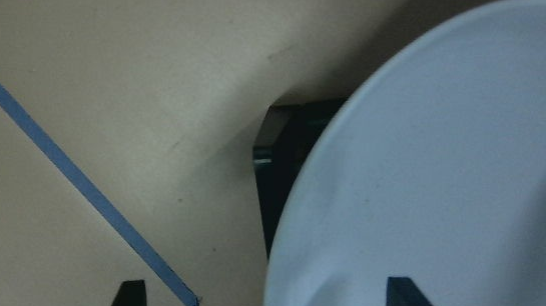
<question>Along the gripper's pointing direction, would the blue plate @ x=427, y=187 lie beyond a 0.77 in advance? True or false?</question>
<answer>true</answer>
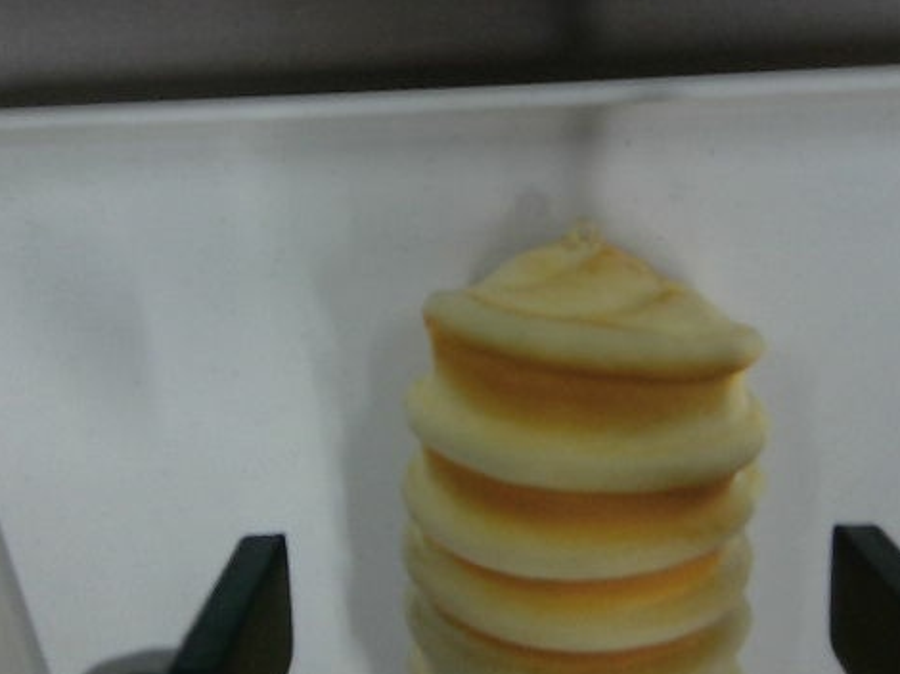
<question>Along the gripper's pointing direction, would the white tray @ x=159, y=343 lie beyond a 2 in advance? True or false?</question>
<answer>false</answer>
